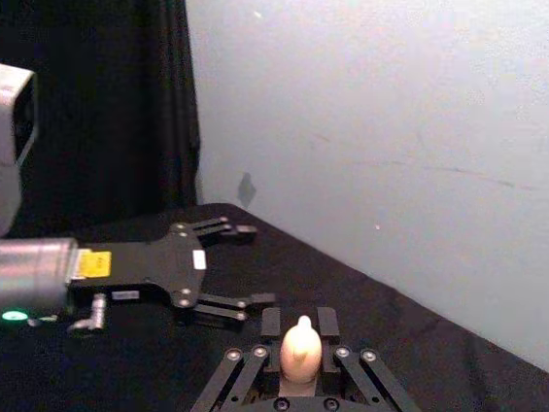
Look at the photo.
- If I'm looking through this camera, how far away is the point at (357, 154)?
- Somewhere near 52.3 cm.
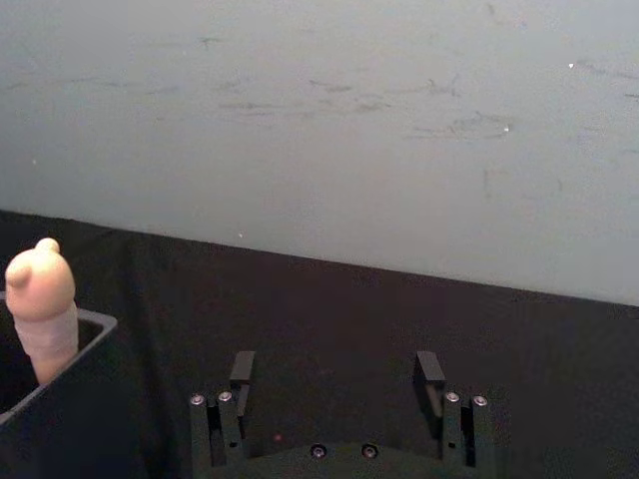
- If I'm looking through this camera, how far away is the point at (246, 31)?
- Somewhere near 35.7 cm.
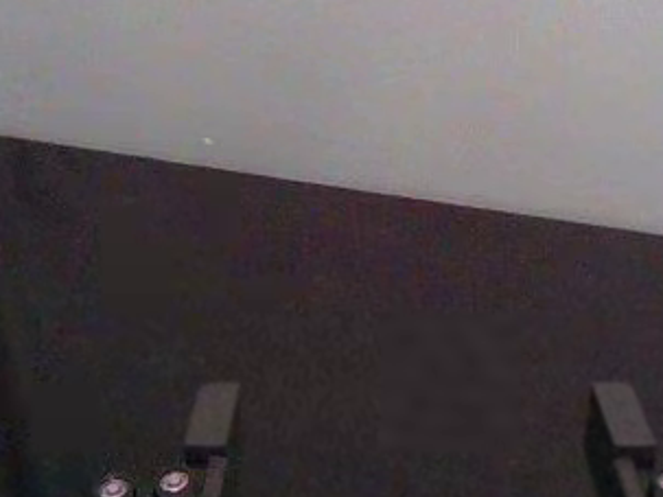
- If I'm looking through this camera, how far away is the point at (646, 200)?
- Somewhere near 40.4 cm.
